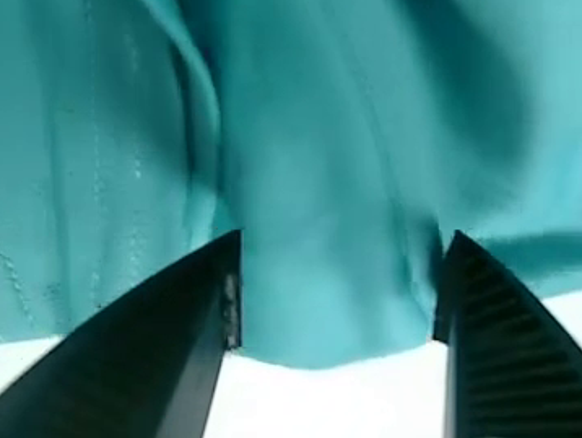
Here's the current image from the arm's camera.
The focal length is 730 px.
Seen from the camera, the teal shirt seen at [299, 52] lies at a depth of 0.123 metres.
Seen from the camera, the spot at [78, 399] lies at a depth of 0.092 metres.
Seen from the camera, the spot at [182, 295] lies at a depth of 0.113 metres.
Seen from the camera, the spot at [462, 78] lies at a depth of 0.129 metres.
Seen from the camera, the spot at [329, 162] lies at a depth of 0.132 metres.
Seen from the camera, the spot at [96, 39] lies at a depth of 0.125 metres.
Judging by eye, the spot at [551, 7] is 0.121 metres from the camera.
The estimated depth of the spot at [246, 179] from the camera is 0.133 metres.
